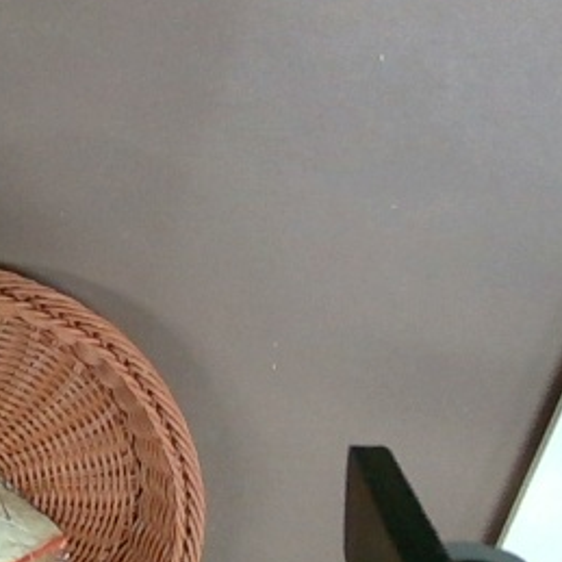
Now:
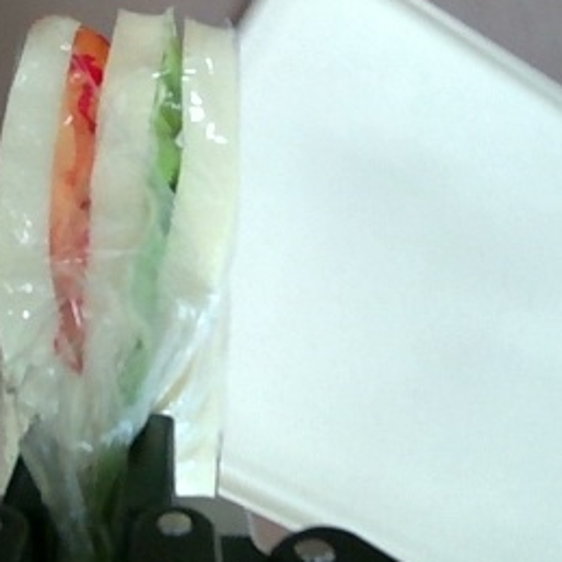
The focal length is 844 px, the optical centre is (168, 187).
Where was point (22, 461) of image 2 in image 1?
on the gripper
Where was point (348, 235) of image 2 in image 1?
out of view
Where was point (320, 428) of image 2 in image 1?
out of view
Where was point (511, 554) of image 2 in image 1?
out of view
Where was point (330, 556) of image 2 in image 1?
on the gripper
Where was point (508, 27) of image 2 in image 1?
out of view
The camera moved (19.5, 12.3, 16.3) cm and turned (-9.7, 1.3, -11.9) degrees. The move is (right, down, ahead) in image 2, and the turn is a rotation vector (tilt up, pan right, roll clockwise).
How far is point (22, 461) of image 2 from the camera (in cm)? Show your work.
In image 1: it moves with the camera, so can't triangulate
Depth ≈ 13.4 cm
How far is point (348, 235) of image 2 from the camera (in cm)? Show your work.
In image 1: out of view, so can't triangulate
Depth ≈ 41.0 cm
